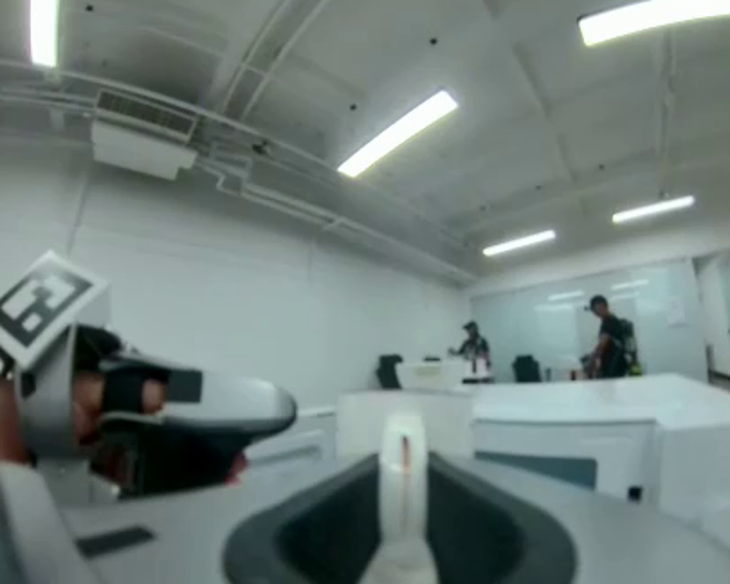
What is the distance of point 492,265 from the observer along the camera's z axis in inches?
223.69

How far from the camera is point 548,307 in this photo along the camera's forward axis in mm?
4442

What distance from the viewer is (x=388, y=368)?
10.972 feet

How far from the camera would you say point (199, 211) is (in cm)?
296.1

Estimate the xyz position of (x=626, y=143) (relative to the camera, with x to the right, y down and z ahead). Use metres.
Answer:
(3.401, -2.159, 2.492)

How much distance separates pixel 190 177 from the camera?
297.6cm

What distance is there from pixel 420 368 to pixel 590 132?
4148mm

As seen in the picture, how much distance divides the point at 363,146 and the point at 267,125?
60.82 inches

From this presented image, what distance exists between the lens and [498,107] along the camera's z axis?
2.59m

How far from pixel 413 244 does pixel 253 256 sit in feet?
8.54

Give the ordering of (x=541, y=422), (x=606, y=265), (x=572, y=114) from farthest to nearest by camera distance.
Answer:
(x=606, y=265) > (x=572, y=114) > (x=541, y=422)

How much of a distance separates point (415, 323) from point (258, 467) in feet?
14.91

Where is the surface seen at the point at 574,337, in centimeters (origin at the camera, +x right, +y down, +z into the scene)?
(366.9, 74.3, 391.3)

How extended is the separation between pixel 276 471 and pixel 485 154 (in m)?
4.14

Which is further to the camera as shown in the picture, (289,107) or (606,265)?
(606,265)

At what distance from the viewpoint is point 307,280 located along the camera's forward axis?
361.5cm

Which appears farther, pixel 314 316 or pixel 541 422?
pixel 314 316

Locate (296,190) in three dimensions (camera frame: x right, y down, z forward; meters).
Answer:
(-0.867, -1.277, 3.358)

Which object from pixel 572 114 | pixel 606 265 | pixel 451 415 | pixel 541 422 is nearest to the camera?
pixel 451 415

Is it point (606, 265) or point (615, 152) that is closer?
point (615, 152)

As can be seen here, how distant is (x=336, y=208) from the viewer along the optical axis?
3699 mm

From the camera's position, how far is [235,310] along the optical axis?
292.9 cm

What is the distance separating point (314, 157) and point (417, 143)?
1.41m
